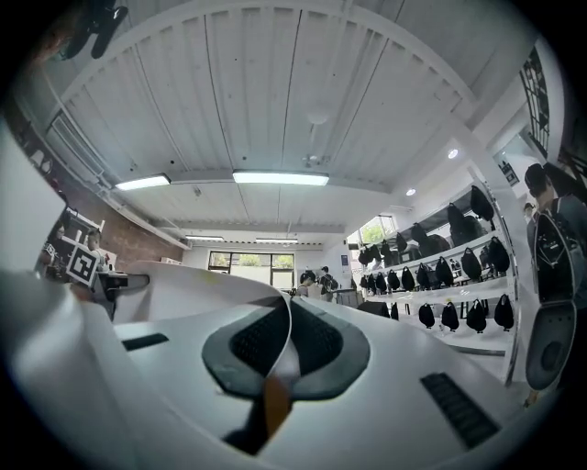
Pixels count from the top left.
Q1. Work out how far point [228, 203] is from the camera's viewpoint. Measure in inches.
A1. That's 106.2 inches.

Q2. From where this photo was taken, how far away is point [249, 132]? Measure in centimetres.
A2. Its depth is about 137.1 centimetres.

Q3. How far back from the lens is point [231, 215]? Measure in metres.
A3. Approximately 3.144 metres.

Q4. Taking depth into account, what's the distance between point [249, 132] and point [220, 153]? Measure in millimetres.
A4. ~532 millimetres

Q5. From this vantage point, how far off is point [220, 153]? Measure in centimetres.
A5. Roughly 159.6 centimetres.

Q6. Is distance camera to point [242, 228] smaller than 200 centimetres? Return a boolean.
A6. false

